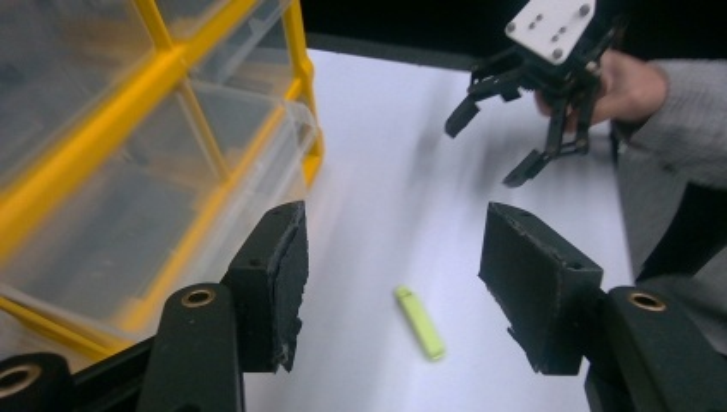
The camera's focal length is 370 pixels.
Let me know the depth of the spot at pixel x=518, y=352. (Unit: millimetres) Approx. 305mm
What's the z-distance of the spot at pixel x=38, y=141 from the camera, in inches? Approx. 5.3in
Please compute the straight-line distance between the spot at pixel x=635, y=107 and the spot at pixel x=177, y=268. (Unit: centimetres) Approx. 40.0cm
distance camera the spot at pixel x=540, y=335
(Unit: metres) Approx. 0.077m
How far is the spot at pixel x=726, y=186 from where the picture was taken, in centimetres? Approx. 36.7cm
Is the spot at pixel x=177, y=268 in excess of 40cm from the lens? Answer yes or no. No
